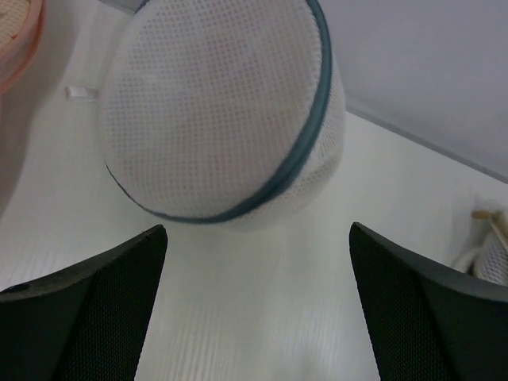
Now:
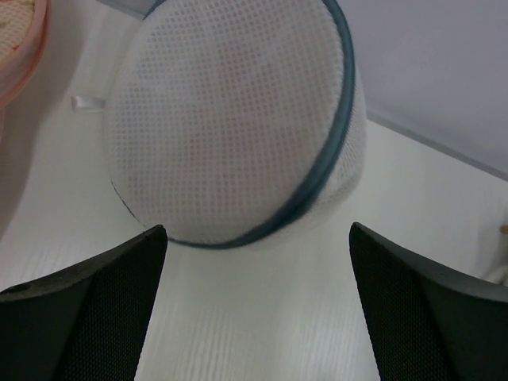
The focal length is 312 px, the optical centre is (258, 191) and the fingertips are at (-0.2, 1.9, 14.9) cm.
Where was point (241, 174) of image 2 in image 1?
[230, 153]
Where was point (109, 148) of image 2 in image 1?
[104, 134]
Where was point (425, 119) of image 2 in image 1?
[400, 111]
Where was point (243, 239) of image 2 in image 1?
[233, 211]
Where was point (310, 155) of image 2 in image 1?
[294, 132]
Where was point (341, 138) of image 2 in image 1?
[321, 116]
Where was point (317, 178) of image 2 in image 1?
[300, 153]
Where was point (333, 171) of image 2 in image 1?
[314, 147]
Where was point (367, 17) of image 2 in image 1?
[344, 13]
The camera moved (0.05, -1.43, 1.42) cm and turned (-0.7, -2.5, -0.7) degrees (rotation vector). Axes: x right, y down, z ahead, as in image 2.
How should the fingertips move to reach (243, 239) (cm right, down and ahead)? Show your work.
Match in image 1: (233, 211)
Lens distortion: small
With the camera's turn undone = (233, 211) rotated by (0.7, 2.5, 0.7) degrees = (246, 207)
Disparity in y = 207 - 239 = -32 px
Pixels from centre = 207 - 191 = 16 px
Depth = (focal length * move down - pixels from centre * move ahead) / disparity = (312 * (-1.43) - 16 * 1.42) / (-32) = (-446.16 - 22.72) / (-32) = -468.88 / (-32) = 14.7 cm
Right of the camera = (x - centre x) * depth / focal length = (243 - 258) * 14.7 / 312 = -0.7 cm
Down from the camera = (y - centre y) * depth / focal length = (239 - 191) * 14.7 / 312 = 2.3 cm
From the fingertips = (right, down, depth) - fingertips = (-0.7, 2.3, 14.7) - (-0.2, 1.9, 14.9) = (-0.5, 0.4, -0.2) cm
Between the fingers? yes
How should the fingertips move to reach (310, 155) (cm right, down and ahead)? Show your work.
Match in image 1: (294, 132)
Lens distortion: small
With the camera's turn undone = (294, 132) rotated by (0.7, 2.5, 0.7) degrees = (309, 128)
Disparity in y = 128 - 155 = -27 px
Pixels from centre = 128 - 191 = -63 px
Depth = (focal length * move down - pixels from centre * move ahead) / disparity = (312 * (-1.43) - (-63) * 1.42) / (-27) = (-446.16 - (-89.46)) / (-27) = -356.7 / (-27) = 13.2 cm
Right of the camera = (x - centre x) * depth / focal length = (310 - 258) * 13.2 / 312 = 2.2 cm
Down from the camera = (y - centre y) * depth / focal length = (155 - 191) * 13.2 / 312 = -1.5 cm
From the fingertips = (right, down, depth) - fingertips = (2.2, -1.5, 13.2) - (-0.2, 1.9, 14.9) = (2.4, -3.4, -1.7) cm
Between the fingers? no
